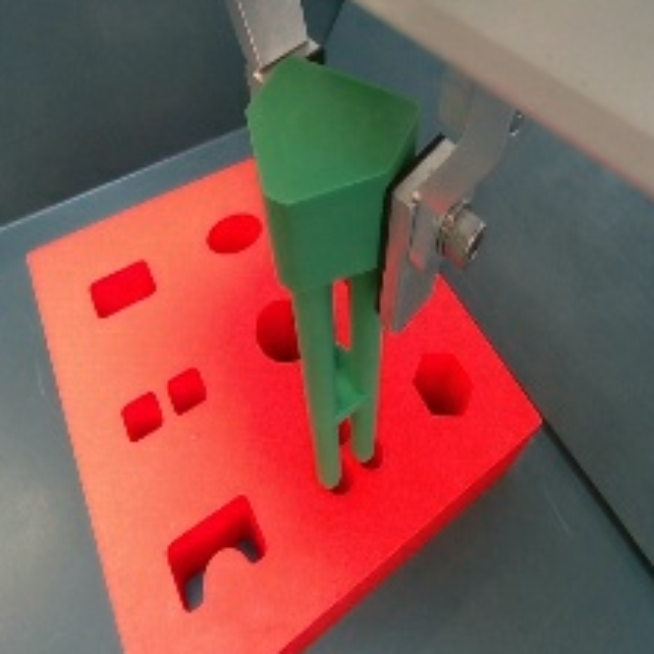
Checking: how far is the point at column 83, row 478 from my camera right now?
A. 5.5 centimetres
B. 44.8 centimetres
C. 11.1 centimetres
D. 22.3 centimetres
D
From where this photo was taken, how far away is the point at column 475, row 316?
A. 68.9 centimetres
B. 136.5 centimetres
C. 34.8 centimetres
C
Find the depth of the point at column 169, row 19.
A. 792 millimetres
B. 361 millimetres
B
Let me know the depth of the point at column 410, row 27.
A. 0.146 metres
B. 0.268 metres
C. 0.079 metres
C
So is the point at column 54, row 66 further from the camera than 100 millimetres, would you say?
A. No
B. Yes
B
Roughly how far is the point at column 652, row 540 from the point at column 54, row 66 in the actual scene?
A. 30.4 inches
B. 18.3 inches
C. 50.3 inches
B
